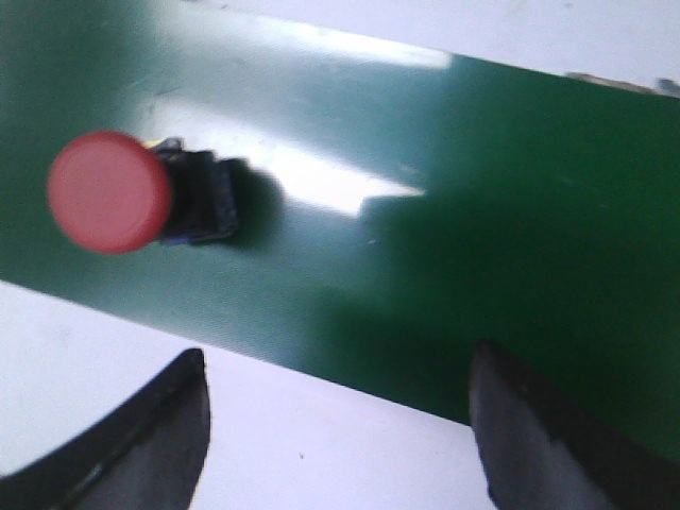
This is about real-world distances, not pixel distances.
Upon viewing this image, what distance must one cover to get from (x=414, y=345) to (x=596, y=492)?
161mm

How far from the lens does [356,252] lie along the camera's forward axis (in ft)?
0.736

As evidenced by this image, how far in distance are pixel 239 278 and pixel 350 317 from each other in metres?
0.052

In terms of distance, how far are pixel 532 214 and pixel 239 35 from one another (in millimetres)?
144

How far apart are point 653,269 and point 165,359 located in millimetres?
258

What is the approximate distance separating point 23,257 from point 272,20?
157 millimetres

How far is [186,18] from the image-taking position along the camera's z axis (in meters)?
0.227

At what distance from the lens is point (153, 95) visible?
0.231m

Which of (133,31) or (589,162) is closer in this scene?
(589,162)

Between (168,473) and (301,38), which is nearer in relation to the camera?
(168,473)

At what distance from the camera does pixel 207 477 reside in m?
0.317

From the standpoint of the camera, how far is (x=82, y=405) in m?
0.324

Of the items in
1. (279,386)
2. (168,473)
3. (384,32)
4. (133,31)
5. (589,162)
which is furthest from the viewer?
(279,386)

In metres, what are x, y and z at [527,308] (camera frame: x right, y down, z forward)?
(0.079, 0.027, 0.217)

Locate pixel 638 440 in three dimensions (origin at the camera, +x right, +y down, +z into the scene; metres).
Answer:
(0.122, 0.080, 0.214)

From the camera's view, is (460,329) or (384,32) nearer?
(460,329)

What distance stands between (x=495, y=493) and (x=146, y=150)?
109 millimetres

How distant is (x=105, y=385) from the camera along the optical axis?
1.054 ft

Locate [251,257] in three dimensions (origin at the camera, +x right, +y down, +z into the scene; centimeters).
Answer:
(-3.8, 0.7, 23.0)

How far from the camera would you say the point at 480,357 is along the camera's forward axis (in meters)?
0.109

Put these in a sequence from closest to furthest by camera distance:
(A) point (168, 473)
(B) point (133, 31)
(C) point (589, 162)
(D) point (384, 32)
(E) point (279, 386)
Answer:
(A) point (168, 473), (C) point (589, 162), (B) point (133, 31), (D) point (384, 32), (E) point (279, 386)

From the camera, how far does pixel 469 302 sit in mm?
220

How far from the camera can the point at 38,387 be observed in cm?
32.7
